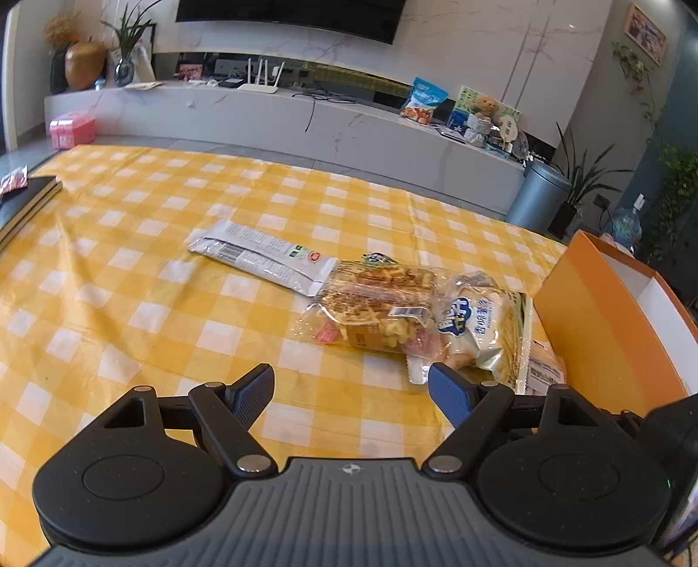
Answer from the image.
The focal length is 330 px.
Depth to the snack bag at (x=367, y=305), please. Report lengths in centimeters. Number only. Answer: 23.3
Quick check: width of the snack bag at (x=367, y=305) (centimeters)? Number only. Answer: 8.8
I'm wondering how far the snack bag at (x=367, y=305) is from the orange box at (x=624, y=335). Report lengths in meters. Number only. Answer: 0.235
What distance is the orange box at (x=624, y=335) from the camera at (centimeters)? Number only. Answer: 21.4
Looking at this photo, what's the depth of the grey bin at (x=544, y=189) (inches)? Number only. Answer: 53.5
